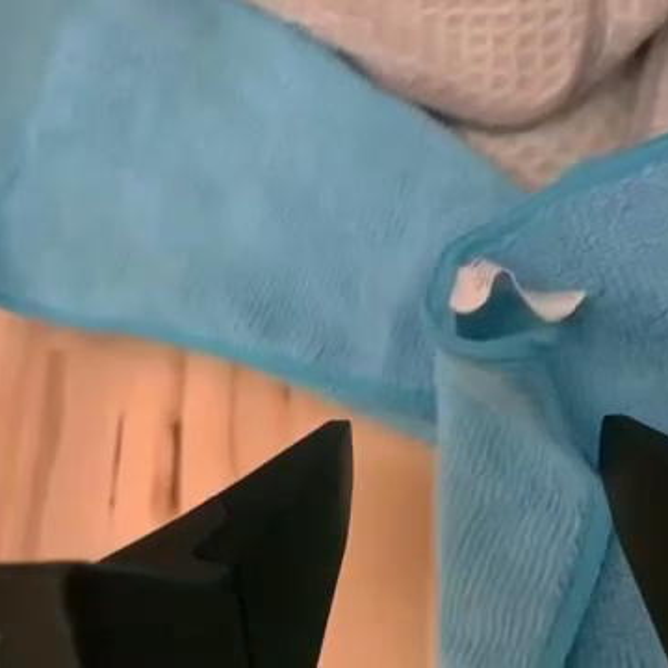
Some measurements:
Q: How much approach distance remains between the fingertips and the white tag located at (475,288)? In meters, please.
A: The white tag located at (475,288) is 0.03 meters ahead.
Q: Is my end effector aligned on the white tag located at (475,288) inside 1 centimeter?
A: Nope
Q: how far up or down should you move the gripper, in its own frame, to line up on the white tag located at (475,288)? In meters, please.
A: The TCP, moving up or down in the gripper's own frame to center on the white tag located at (475,288), needs to go 0.02 meters up.
